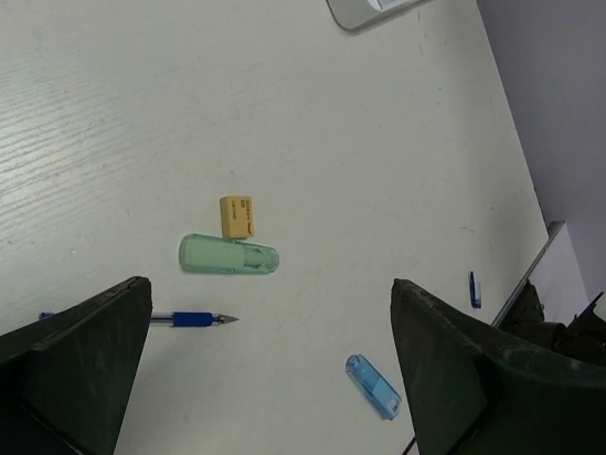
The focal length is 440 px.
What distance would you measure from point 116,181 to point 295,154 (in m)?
0.163

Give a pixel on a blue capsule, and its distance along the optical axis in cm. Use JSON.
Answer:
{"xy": [372, 385], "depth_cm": 41.7}

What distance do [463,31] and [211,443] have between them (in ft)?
1.975

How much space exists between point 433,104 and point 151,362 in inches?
17.48

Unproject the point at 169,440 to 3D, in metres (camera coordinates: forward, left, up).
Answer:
(0.294, 0.094, -0.149)

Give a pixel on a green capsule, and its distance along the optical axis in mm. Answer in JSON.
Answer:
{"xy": [229, 255], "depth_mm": 326}

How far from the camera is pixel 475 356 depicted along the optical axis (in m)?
0.082

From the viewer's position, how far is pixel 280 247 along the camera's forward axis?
1.226ft

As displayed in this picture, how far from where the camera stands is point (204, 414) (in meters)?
0.313

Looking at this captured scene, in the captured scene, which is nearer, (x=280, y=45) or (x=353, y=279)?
(x=280, y=45)

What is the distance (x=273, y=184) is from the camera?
374 millimetres

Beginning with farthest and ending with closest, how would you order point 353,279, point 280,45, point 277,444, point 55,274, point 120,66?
point 353,279
point 280,45
point 277,444
point 120,66
point 55,274

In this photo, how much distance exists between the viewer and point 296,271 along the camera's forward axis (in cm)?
38.3

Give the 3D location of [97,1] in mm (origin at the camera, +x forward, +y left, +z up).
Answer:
(289, 139, 153)

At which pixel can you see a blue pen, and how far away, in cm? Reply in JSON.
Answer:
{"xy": [193, 319], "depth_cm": 30.8}

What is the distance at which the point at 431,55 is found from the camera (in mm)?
556

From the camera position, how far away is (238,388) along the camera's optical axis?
0.334 meters

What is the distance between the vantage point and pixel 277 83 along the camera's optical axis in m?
0.387

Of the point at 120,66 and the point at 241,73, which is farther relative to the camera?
the point at 241,73

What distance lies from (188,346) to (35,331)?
0.750 ft
